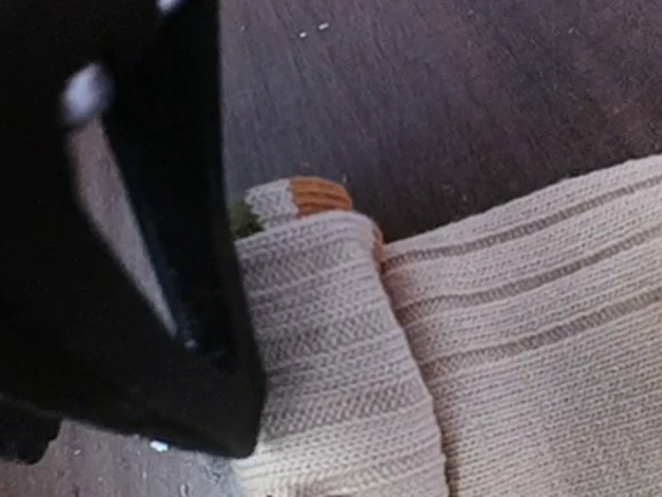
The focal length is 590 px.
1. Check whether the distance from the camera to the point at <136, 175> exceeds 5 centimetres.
yes
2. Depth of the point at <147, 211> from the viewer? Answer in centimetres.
7.4
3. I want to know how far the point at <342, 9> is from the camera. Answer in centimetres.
14.3
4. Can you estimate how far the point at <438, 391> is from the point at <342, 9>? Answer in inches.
3.8
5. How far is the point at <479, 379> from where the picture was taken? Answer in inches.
4.0
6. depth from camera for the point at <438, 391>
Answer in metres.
0.101
